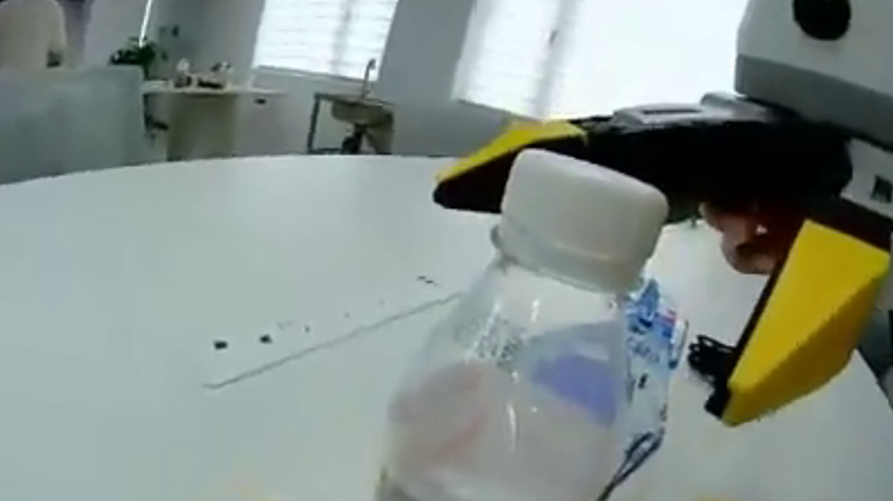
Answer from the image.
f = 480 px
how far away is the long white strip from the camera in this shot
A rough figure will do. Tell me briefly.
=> Somewhere near 13 inches.
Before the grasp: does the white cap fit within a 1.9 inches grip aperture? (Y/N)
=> Y
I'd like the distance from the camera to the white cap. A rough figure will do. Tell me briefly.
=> 3 inches from the camera.
